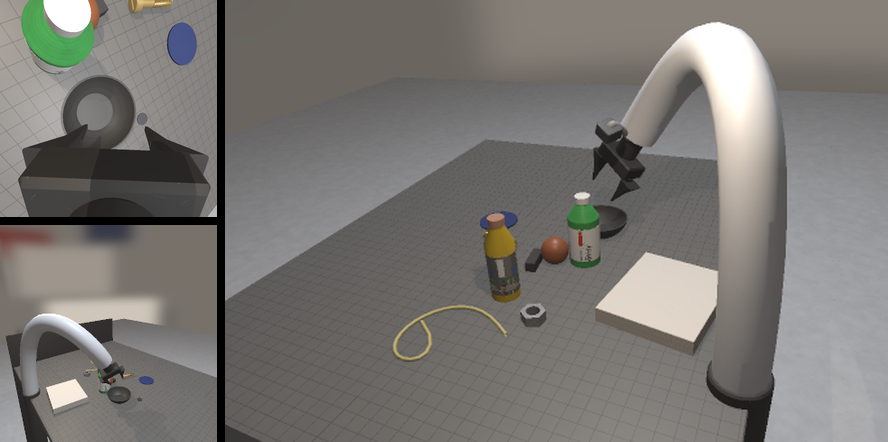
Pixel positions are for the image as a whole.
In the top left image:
- which direction should the robot hand go, and how much, to face the coaster @ <181, 44> straight on
1. right: 14.3 centimeters, down: 8.8 centimeters
2. left: 14.3 centimeters, down: 8.8 centimeters
3. left: 14.3 centimeters, up: 8.8 centimeters
4. right: 14.3 centimeters, up: 8.8 centimeters
- 4
- up/down in my cam frame to face the bolt
1. down
2. up
- 2
- Is the bowl positioned to the left or right of the gripper in this frame?
1. right
2. left
- 2
- For alignment with the bolt, would you move the gripper left or right?
1. right
2. left
- 1
